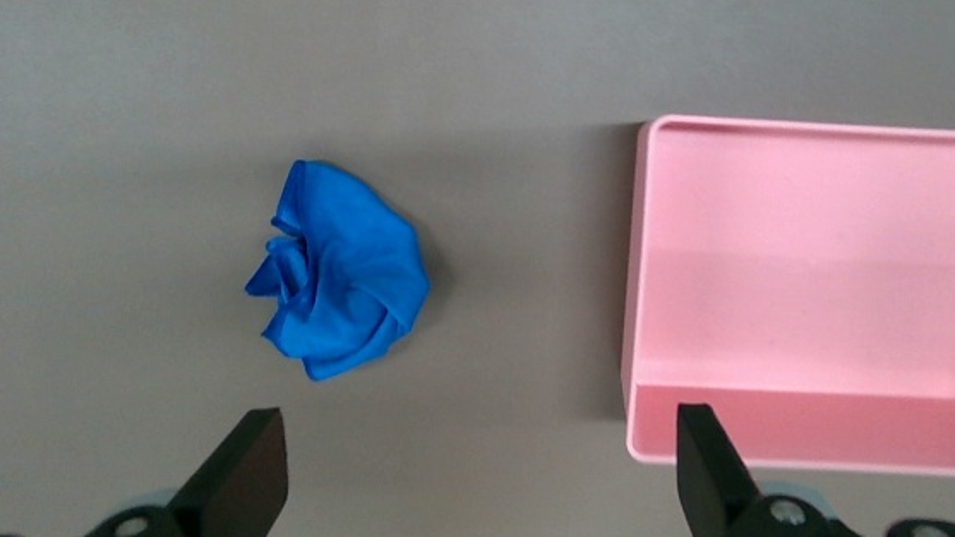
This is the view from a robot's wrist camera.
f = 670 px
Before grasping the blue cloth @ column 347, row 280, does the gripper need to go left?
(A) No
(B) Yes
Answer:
B
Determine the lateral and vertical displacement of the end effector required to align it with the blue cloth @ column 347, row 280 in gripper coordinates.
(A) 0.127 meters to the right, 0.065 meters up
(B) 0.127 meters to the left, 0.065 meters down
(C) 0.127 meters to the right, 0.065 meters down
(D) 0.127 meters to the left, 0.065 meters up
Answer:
B
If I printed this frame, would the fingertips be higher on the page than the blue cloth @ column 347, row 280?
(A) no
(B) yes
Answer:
A
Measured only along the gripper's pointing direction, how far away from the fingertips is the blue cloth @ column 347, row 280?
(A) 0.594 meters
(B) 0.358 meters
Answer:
B
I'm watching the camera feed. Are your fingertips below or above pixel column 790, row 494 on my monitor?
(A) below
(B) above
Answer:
B
